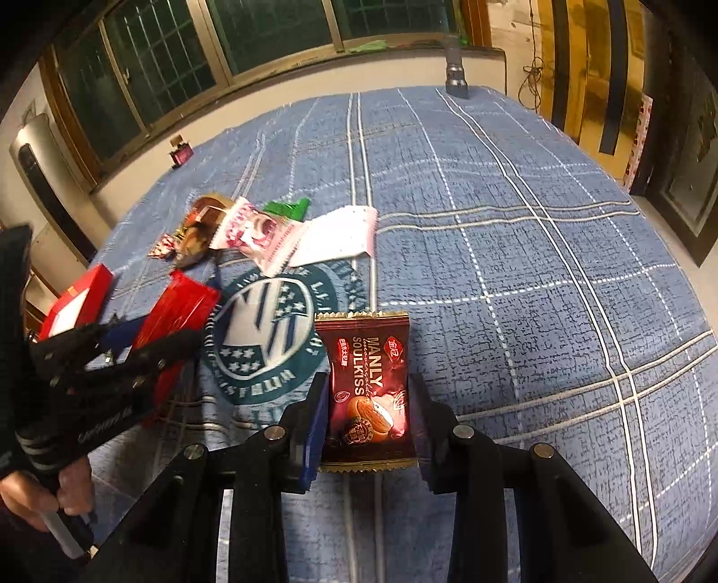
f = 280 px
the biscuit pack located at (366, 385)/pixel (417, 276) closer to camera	the biscuit pack located at (366, 385)
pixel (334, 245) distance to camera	7.8 inches
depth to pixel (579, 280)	5.9 inches
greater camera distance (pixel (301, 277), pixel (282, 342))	pixel (301, 277)
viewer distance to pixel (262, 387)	6.1 inches
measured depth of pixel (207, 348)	6.9 inches
